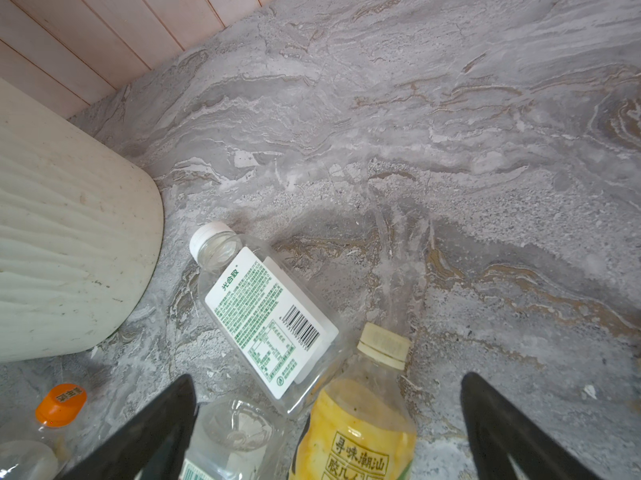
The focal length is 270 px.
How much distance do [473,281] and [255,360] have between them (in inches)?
6.34

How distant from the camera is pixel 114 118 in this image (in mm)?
412

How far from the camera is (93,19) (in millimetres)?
380

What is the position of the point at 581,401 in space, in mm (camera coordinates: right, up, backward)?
(152, -88, -154)

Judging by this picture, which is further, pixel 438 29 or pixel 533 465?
pixel 438 29

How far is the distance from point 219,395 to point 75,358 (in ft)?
0.649

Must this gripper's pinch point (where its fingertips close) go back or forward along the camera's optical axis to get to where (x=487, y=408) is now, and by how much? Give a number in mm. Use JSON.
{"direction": "back", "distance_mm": 17}

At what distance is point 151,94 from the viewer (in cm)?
39.3

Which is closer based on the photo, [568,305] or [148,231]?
[568,305]

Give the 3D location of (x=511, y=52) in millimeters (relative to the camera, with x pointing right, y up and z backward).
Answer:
(163, 150, -223)

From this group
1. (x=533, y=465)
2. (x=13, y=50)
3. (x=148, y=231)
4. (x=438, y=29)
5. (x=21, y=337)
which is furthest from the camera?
(x=13, y=50)

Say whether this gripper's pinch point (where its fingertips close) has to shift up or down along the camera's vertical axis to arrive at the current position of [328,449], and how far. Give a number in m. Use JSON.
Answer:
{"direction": "down", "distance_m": 0.052}

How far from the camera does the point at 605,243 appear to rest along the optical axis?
16.8 cm

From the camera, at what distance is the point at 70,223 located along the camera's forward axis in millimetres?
221

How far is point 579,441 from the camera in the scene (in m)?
0.150

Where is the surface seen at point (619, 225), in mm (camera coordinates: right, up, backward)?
(192, 9, -168)

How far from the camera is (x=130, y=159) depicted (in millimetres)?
368

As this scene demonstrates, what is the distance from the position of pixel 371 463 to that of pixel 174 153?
35.7cm

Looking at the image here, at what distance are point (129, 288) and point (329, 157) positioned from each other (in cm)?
23.6

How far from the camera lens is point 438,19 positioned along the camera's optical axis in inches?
10.10

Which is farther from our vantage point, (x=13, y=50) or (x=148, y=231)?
(x=13, y=50)

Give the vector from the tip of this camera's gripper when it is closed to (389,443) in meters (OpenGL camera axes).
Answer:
(0.034, -0.048, -0.043)

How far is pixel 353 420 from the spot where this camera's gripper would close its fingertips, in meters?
0.061

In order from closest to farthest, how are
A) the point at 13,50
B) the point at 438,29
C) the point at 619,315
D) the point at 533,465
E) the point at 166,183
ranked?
1. the point at 533,465
2. the point at 619,315
3. the point at 438,29
4. the point at 166,183
5. the point at 13,50

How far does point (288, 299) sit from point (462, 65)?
0.244 meters

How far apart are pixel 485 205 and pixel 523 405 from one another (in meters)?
0.125

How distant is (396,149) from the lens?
0.236m
